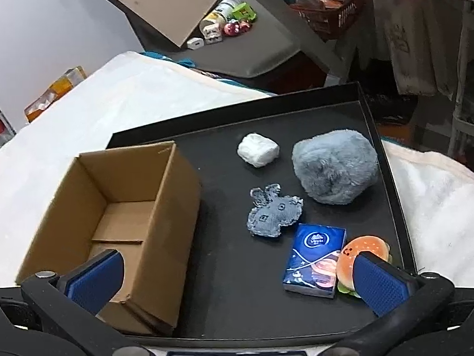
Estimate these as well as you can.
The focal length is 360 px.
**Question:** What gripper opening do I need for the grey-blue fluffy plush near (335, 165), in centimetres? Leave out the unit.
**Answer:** 8.7

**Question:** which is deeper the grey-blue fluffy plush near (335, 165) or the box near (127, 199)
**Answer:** box

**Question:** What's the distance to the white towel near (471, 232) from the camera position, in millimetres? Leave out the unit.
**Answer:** 305

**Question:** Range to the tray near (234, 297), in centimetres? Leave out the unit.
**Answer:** 34.6

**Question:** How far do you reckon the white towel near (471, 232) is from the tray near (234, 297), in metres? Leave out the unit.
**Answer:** 0.255

